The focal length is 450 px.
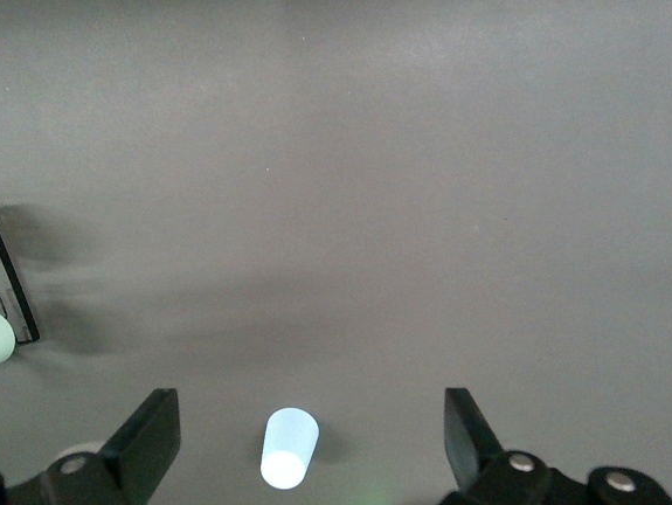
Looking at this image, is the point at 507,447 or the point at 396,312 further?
the point at 507,447

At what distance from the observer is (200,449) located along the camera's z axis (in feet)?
2.219

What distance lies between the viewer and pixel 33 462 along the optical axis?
699 millimetres

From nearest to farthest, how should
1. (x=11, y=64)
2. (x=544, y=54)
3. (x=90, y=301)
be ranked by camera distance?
(x=544, y=54) < (x=11, y=64) < (x=90, y=301)

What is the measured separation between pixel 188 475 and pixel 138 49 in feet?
1.980

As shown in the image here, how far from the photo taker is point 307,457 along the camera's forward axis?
1.948ft

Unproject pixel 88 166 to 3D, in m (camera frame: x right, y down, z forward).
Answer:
(-0.316, -0.110, 0.570)

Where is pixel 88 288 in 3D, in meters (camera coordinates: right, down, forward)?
(-0.340, 0.049, 0.616)

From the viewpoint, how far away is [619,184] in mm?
540

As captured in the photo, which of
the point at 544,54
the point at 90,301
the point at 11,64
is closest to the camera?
the point at 544,54

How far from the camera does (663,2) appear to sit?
0.486m

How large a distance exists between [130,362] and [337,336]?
300 mm

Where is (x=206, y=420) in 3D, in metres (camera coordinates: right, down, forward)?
(-0.190, 0.245, 0.662)

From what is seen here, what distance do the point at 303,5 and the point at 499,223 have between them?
34.8cm

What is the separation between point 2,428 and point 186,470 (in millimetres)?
288

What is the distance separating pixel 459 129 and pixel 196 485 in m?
0.641

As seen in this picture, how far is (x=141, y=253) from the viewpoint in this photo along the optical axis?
1.961 feet

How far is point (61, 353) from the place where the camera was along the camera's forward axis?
2.116ft

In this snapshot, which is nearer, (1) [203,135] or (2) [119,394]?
(1) [203,135]

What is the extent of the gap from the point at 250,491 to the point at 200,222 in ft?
1.383

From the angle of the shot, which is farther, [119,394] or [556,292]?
[119,394]

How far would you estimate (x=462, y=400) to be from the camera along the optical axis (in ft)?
0.456

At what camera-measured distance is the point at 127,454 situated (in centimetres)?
11.6
